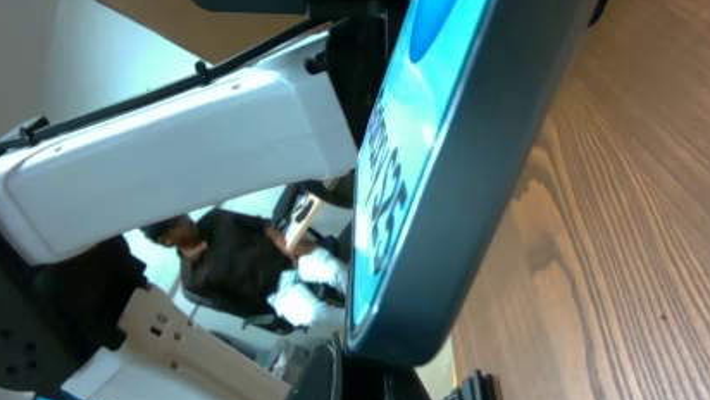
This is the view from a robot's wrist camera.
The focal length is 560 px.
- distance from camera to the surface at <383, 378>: 0.08 meters
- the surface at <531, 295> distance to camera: 0.56 meters
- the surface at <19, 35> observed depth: 2.91 meters
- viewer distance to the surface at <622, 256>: 0.47 meters
